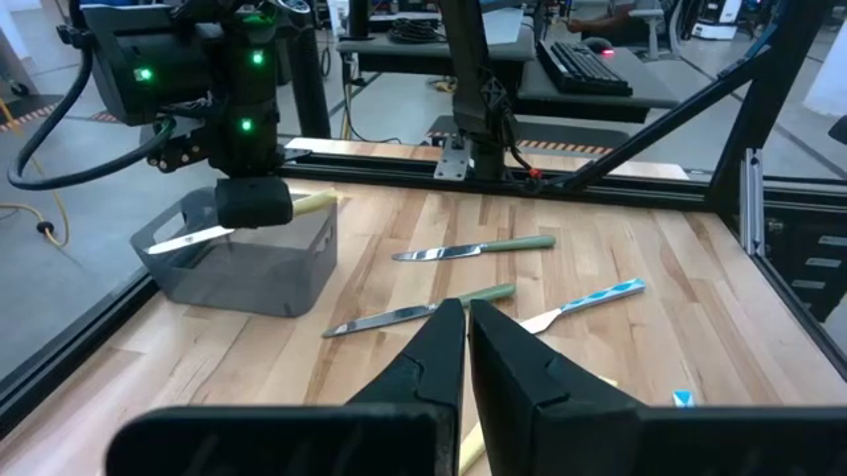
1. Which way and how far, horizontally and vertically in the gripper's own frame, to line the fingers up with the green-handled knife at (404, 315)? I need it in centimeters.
It's 3.6 centimeters to the left and 17.8 centimeters down in the gripper's frame.
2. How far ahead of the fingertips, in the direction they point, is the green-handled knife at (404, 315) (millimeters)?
314 millimeters ahead.
